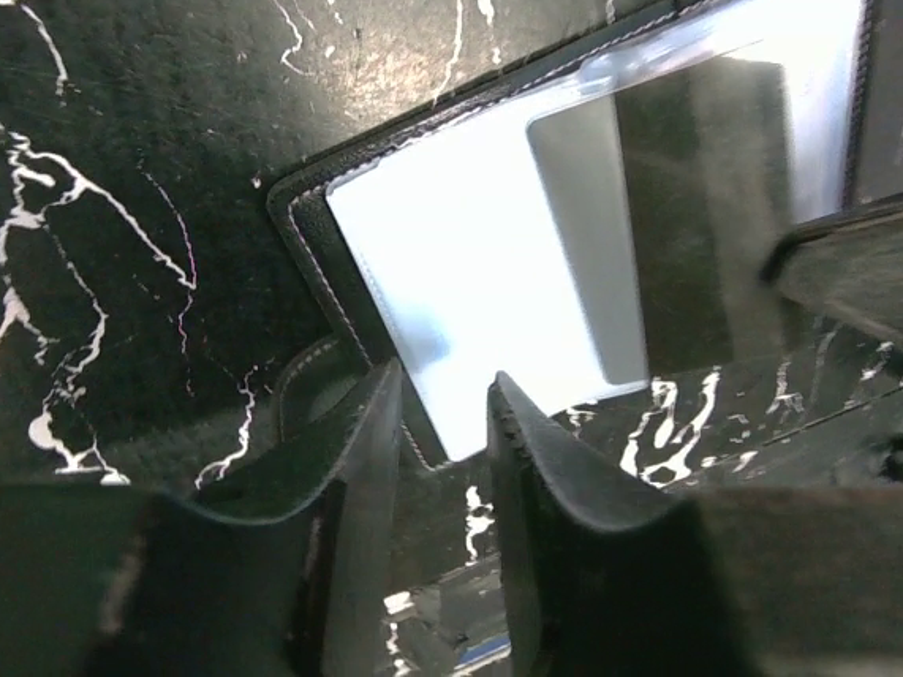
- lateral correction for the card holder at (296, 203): Left.
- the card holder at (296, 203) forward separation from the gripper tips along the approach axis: 1.7 centimetres.
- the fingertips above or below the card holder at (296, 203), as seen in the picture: Below.
